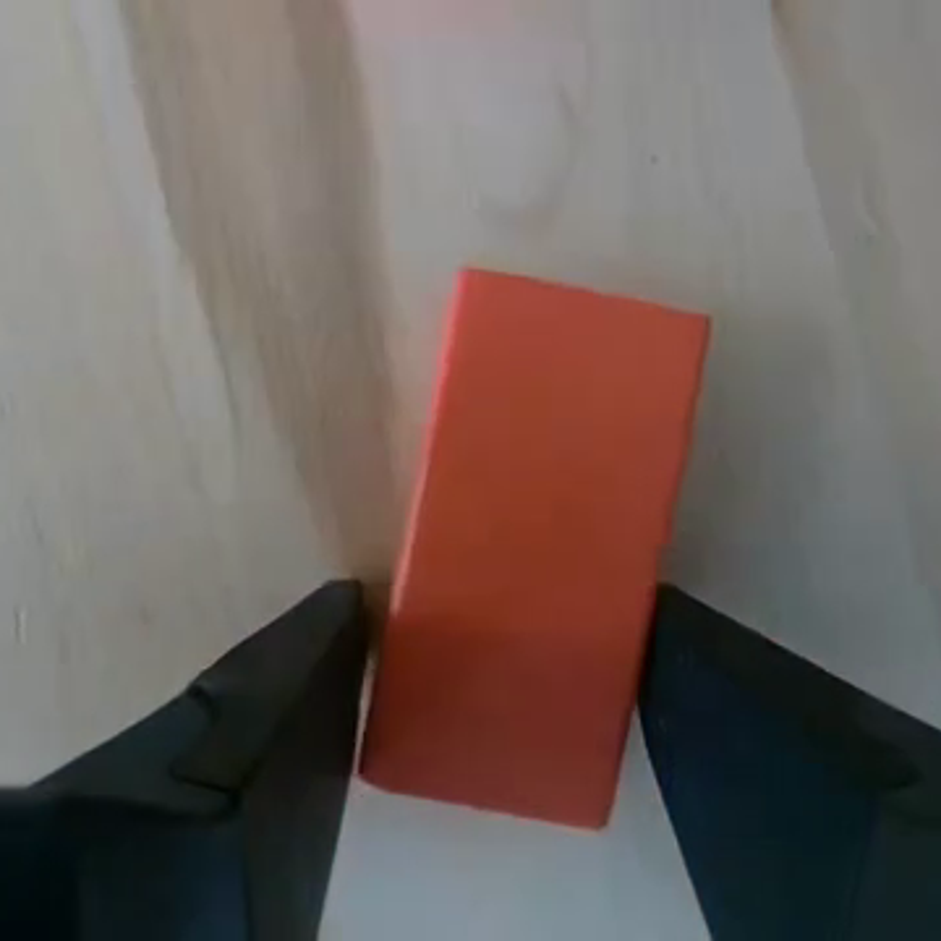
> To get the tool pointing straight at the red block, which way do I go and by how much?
Right by 0.002 metres / up by 0.019 metres.
